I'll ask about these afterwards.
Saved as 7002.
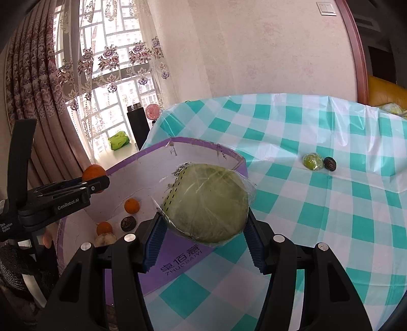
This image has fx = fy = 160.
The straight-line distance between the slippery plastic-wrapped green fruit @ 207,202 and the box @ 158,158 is 321 mm.
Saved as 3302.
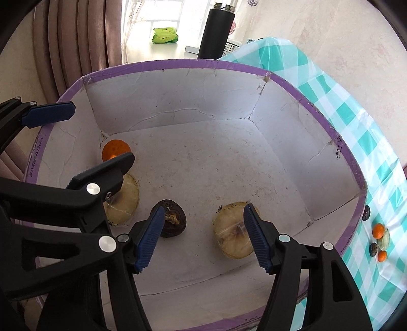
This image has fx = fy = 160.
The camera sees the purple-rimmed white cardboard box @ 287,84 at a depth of 206 mm.
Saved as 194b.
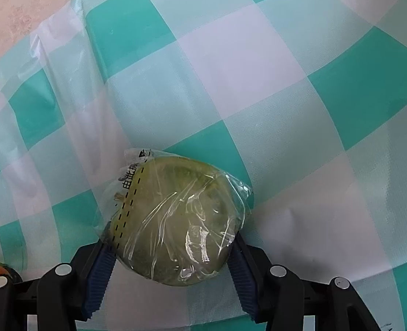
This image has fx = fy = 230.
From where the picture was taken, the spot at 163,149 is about 138 mm away.
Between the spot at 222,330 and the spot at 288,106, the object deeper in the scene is the spot at 288,106.
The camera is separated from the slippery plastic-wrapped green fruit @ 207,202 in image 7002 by 96 mm.
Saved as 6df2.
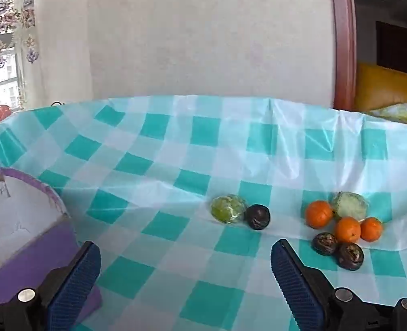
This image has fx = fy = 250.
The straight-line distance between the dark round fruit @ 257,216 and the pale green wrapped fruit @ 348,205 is 150 mm.
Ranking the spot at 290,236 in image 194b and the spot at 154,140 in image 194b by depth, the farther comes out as the spot at 154,140 in image 194b.
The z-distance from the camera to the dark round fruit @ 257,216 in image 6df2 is 355 mm.
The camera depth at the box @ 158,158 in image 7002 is 389 mm.
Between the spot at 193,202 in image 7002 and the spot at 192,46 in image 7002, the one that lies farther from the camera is the spot at 192,46 in image 7002.
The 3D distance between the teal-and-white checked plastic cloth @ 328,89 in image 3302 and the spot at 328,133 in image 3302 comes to 326 mm.
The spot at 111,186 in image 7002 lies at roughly 334 mm from the camera.
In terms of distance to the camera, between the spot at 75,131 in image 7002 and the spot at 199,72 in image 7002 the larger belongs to the spot at 199,72 in image 7002.
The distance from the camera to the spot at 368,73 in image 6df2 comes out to 1093 mm.
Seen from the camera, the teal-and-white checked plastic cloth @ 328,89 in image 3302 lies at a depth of 324 mm.
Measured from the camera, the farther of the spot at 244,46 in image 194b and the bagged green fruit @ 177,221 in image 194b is the spot at 244,46 in image 194b.
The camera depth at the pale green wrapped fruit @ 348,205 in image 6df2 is 340 mm.
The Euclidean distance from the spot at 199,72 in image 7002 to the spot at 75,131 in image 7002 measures 753 mm.
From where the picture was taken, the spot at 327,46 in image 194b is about 105 mm away.
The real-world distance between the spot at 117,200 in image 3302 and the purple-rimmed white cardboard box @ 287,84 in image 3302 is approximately 294 mm.
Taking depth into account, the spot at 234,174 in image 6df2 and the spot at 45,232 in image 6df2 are 347 mm apart.
